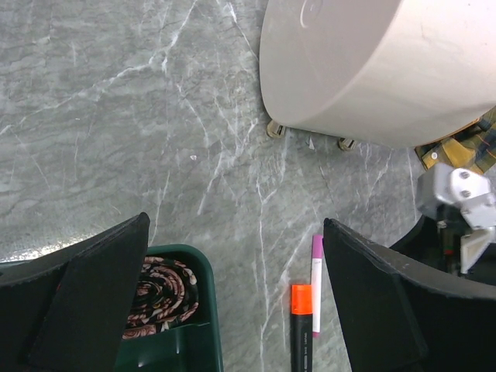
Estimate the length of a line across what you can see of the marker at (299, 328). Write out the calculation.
Physical span ≈ 2.4 cm
Edges: (291, 328), (311, 328)
Span in pixels = 311 - 291 = 20 px
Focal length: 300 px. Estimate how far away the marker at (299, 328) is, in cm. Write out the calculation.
Depth = focal length * physical span / span in pixels = 300 * 2.4 / 20 = 36.0 cm
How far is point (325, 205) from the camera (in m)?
0.42
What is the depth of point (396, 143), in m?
0.36
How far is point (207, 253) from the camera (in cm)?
33.3
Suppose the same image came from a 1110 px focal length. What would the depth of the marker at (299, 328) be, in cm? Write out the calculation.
Depth = focal length * physical span / span in pixels = 1110 * 2.4 / 20 = 133.2 cm
